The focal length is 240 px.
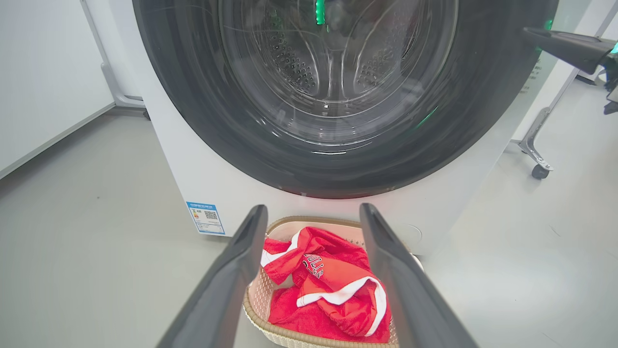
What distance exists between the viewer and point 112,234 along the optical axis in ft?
1.472

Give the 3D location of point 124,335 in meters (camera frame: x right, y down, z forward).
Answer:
(-0.278, 0.255, 0.339)

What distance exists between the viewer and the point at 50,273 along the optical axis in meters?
0.373

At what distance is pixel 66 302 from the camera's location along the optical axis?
13.75 inches

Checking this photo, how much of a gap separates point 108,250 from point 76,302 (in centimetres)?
9.4

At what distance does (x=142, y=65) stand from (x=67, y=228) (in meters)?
0.408

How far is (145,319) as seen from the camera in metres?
0.359

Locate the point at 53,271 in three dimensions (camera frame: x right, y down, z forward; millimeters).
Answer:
(-436, 180, 376)

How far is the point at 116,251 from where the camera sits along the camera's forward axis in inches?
16.84

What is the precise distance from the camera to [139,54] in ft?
0.811

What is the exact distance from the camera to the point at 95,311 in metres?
0.350

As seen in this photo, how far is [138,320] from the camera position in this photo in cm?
35.6
